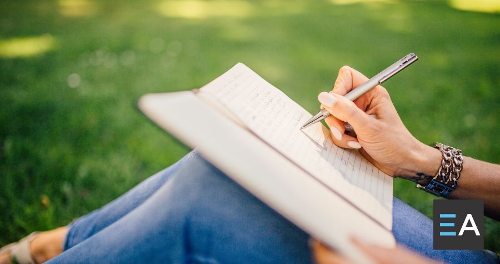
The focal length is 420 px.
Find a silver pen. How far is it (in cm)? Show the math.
Pixel: (367, 86)
Opposite edges: (300, 128), (416, 55)
Size in pixels = sqrt((416 - 300)^2 + (128 - 55)^2) = 137 px
Physical size ≈ 13.2 cm
Distance = focal length * physical size / size in pixels = 420 * 13.2 / 137 = 40.5 cm
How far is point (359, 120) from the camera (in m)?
0.37
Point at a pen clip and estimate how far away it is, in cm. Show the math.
Pixel: (399, 66)
Opposite edges: (378, 82), (416, 55)
Size in pixels = sqrt((416 - 378)^2 + (82 - 55)^2) = 47 px
Physical size ≈ 4.5 cm
Distance = focal length * physical size / size in pixels = 420 * 4.5 / 47 = 40.2 cm
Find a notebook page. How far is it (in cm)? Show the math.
Pixel: (304, 142)
Opposite edges: (219, 76), (390, 208)
Size in pixels = sqrt((390 - 219)^2 + (208 - 76)^2) = 216 px
Physical size ≈ 18.1 cm
Distance = focal length * physical size / size in pixels = 420 * 18.1 / 216 = 35.2 cm
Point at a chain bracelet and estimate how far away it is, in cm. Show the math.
Pixel: (445, 172)
Opposite edges: (436, 195), (455, 148)
Size in pixels = sqrt((455 - 436)^2 + (195 - 148)^2) = 51 px
Physical size ≈ 4.7 cm
Distance = focal length * physical size / size in pixels = 420 * 4.7 / 51 = 38.7 cm
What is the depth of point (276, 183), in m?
0.27
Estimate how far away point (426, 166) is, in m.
0.39
